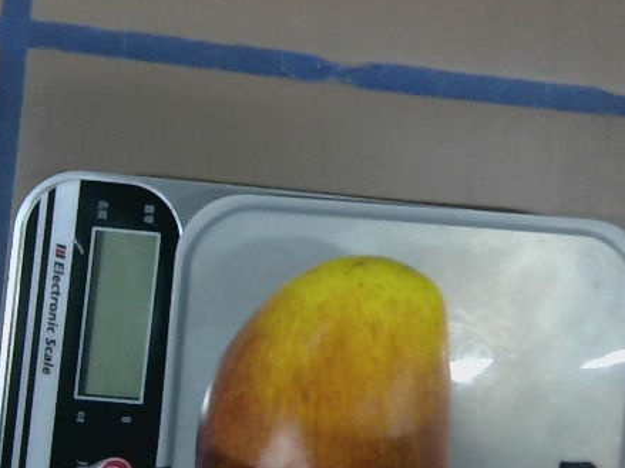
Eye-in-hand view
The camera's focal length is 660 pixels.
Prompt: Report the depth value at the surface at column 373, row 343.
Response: 144 mm

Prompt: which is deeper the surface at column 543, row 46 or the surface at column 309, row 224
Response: the surface at column 543, row 46

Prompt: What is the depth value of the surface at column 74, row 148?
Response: 228 mm

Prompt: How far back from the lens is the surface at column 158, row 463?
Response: 197 mm

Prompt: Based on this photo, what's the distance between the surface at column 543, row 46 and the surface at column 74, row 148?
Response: 172 mm

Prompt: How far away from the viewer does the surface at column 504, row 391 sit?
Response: 200 mm

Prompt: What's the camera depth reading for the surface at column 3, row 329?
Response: 205 mm

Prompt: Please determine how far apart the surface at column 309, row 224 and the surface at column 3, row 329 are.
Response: 101 mm

